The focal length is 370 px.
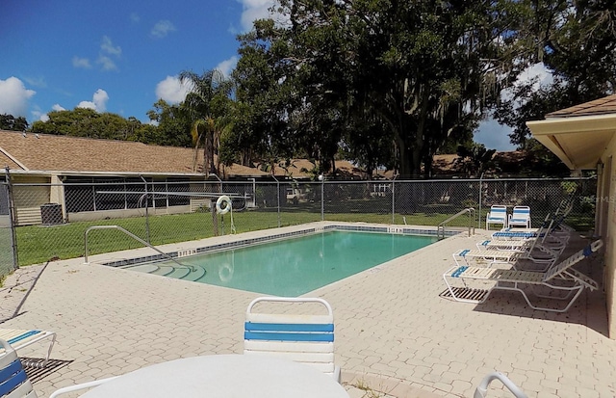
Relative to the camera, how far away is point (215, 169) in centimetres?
2347

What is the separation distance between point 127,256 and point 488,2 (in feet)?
56.2

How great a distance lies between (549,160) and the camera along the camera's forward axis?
22297 millimetres

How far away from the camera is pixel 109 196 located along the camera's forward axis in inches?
753

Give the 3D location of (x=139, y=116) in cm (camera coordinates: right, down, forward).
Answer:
(-2265, -1110, 4903)

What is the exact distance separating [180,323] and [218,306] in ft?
2.33

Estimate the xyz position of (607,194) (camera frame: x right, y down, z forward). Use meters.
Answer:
(5.59, -0.09, 6.82)

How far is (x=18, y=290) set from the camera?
6367mm

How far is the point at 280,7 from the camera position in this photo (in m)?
18.9

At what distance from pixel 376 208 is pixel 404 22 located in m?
9.74

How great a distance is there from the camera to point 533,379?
3131 mm

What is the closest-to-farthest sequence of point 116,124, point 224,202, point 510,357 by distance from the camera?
1. point 510,357
2. point 224,202
3. point 116,124

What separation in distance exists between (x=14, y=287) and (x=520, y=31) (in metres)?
20.0

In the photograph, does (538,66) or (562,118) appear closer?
(562,118)

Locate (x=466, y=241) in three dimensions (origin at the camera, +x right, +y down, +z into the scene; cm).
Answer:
(471, 126, 1088)

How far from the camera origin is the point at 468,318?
4.68m

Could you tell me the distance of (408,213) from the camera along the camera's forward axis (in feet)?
61.8

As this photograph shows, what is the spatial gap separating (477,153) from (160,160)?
21707 millimetres

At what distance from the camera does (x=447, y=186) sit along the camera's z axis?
22984mm

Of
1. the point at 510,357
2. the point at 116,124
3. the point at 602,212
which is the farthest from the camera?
the point at 116,124

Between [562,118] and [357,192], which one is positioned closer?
[562,118]

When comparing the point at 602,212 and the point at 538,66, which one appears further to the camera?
the point at 538,66

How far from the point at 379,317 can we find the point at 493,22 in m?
16.1
